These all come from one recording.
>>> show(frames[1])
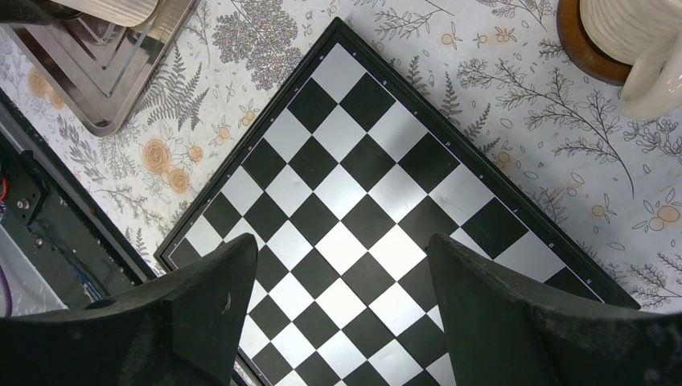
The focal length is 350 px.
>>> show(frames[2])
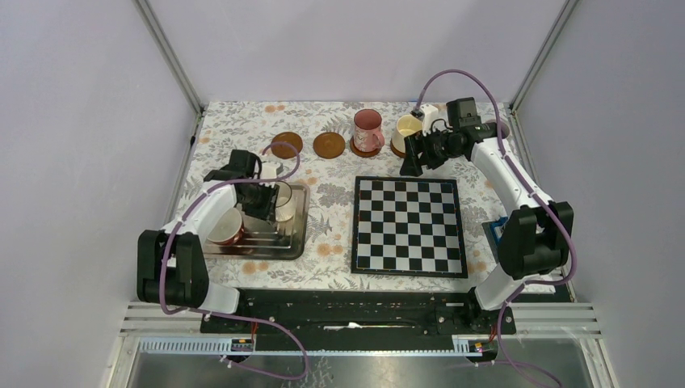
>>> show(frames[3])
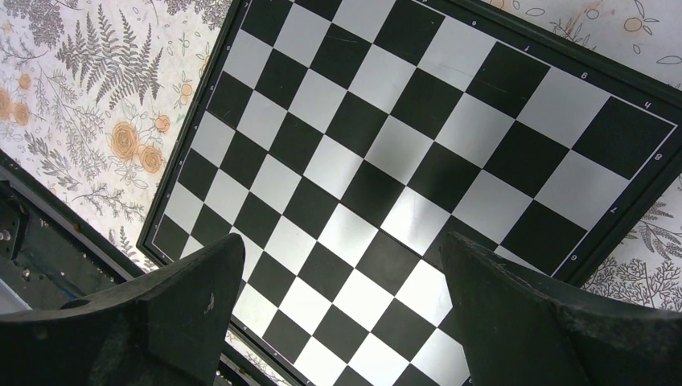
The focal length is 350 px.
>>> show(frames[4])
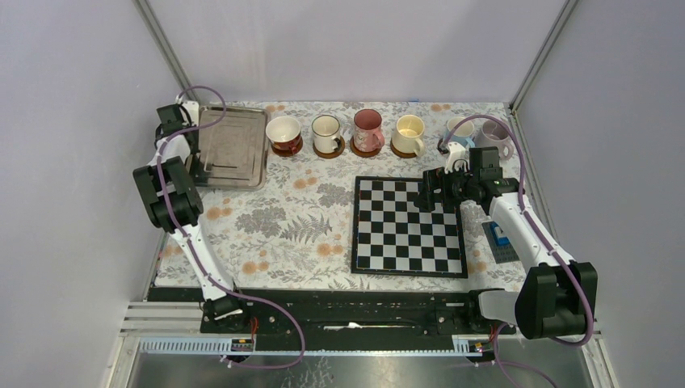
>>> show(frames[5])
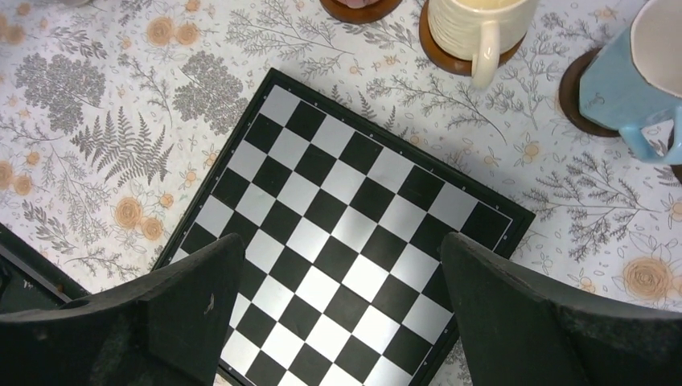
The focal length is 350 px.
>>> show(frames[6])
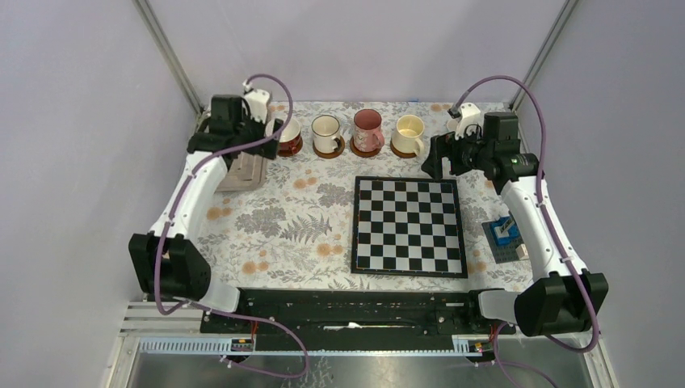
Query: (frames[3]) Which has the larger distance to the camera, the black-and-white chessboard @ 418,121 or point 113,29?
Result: point 113,29
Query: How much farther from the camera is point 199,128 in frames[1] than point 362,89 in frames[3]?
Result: 12.7 cm
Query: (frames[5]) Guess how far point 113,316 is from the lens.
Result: 6.6 cm
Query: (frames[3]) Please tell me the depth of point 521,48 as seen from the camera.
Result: 20.8 cm
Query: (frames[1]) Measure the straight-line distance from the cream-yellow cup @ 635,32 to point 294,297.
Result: 31.6 cm
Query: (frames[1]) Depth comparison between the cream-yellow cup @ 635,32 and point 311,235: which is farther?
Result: point 311,235
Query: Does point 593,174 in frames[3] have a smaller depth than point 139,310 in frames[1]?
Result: no
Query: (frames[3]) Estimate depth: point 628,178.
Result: 19.6 cm
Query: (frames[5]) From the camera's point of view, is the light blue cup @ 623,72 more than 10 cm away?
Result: yes
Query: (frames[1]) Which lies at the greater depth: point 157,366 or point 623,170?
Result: point 623,170
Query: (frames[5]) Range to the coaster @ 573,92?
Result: 34.1 cm
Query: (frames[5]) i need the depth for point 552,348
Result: 7.0 cm
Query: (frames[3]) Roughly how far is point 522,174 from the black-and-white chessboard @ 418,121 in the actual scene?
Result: 7.4 cm
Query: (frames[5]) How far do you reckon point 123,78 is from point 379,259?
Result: 40.6 cm
